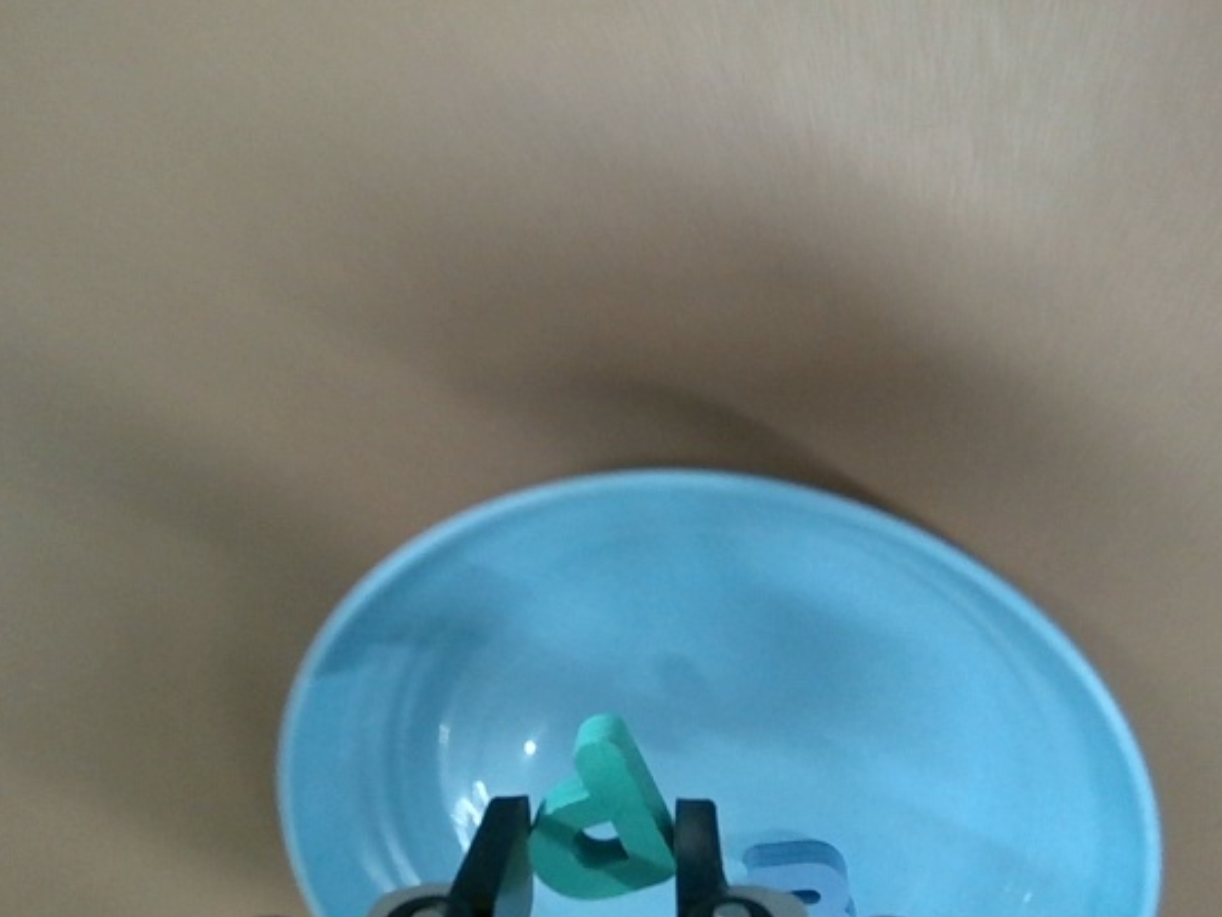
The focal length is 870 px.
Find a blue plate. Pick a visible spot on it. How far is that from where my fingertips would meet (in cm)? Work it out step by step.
Where the fingertips would meet: at (599, 847), depth ≈ 16.4 cm
Blue plate: at (812, 665), depth ≈ 19.4 cm
Ahead = object depth - fingertip depth = 19.4 - 16.4 = 3.0 cm
Right of the fingertips ≈ 4.6 cm
Down from the fingertips ≈ -3.0 cm
Straight-line distance = √(ahead² + right² + down²) = √(3.0² + 4.6² + (-3.0)²) = 6.3 cm
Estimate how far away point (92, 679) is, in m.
0.23
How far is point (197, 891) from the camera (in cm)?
26.0
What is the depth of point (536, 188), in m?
0.17
